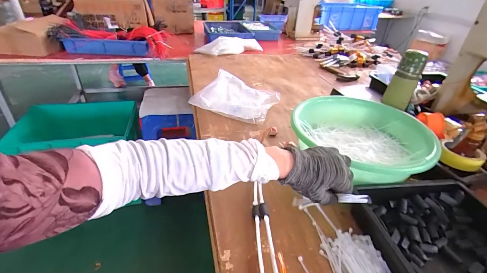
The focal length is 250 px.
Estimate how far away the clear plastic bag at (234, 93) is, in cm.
85.2
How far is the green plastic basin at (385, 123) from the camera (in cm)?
62.6
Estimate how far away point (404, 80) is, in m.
0.664
